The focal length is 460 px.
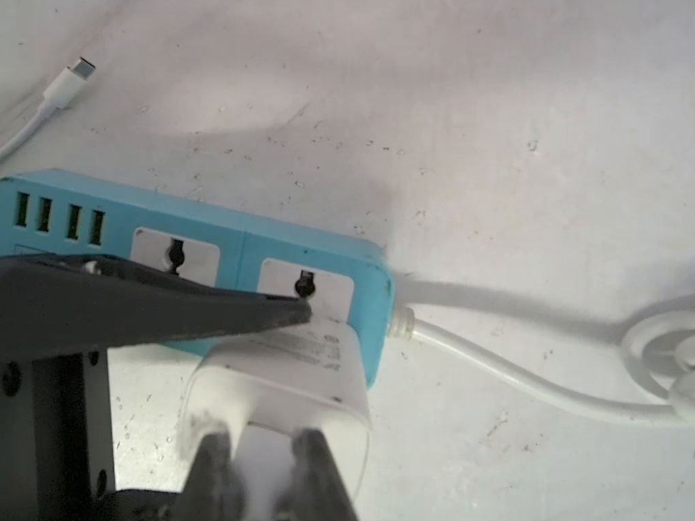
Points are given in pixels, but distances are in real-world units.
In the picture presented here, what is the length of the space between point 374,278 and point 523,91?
0.307ft

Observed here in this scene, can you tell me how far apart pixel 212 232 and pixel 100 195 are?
1.57 inches

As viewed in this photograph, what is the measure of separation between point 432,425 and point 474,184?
9.5cm

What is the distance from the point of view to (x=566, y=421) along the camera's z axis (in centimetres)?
21.4

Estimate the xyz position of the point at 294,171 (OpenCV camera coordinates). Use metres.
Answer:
(-0.023, -0.035, 0.187)

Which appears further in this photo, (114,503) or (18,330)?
(114,503)

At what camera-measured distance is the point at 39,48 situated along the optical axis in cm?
17.0

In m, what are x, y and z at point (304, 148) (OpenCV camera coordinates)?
(-0.019, -0.043, 0.185)

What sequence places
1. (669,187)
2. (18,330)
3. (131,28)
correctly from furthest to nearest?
(669,187)
(131,28)
(18,330)

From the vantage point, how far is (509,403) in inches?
8.33

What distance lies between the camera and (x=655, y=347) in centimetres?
20.9

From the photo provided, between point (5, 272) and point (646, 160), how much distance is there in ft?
0.70

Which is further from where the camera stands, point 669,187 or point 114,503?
point 669,187

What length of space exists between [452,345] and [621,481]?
0.274 feet

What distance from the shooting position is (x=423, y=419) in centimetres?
21.2

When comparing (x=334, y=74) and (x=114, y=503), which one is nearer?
(x=114, y=503)

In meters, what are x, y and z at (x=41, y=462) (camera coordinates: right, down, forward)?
(-0.078, 0.048, 0.110)

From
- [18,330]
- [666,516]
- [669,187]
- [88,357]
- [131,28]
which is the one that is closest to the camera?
[18,330]

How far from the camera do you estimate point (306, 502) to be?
3.10 inches

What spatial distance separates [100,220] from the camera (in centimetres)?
14.0

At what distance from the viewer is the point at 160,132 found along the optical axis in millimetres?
180

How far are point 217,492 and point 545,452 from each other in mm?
174

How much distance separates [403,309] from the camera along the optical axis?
0.20 metres
